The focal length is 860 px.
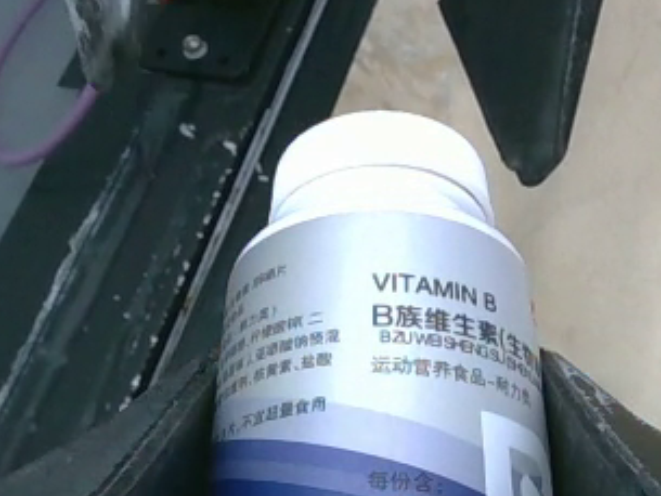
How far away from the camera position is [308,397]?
0.107 meters

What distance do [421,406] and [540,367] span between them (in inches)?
1.41

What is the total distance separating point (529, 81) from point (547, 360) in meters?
0.076

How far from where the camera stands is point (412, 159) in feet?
0.439

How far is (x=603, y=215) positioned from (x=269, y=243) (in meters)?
0.285

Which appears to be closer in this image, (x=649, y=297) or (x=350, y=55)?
(x=649, y=297)

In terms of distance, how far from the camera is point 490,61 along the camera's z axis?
201 mm

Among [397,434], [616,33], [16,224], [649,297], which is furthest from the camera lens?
[16,224]

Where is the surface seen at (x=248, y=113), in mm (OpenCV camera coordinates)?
(-43, -71, 459)

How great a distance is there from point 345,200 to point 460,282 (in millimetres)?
22

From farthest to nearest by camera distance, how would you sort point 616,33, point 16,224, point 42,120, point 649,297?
1. point 42,120
2. point 16,224
3. point 616,33
4. point 649,297

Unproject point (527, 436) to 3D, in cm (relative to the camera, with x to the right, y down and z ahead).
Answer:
(2.6, 2.5, 11.1)

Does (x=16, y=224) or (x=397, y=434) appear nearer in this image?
(x=397, y=434)

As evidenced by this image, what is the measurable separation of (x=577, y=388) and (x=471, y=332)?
0.021 metres

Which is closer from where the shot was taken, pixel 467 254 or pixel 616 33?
pixel 467 254

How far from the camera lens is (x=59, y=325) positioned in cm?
42.2

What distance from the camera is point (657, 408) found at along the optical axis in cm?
33.1

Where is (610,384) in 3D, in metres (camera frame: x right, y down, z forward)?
(0.115, 0.056, 0.341)

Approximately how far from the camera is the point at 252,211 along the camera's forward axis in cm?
43.4

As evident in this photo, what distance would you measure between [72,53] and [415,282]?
1.457 ft

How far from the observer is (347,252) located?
11.8 cm

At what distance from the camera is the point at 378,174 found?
0.428 feet

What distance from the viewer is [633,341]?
347mm
